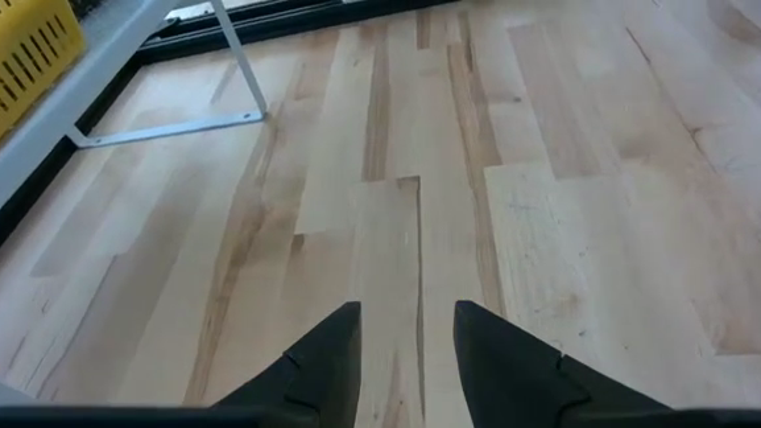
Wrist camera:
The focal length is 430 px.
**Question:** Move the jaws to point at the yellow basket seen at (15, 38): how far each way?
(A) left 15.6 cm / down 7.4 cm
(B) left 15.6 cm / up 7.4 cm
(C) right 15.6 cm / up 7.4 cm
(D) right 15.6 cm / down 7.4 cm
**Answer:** B

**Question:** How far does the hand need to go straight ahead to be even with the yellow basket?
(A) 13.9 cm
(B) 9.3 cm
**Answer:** B

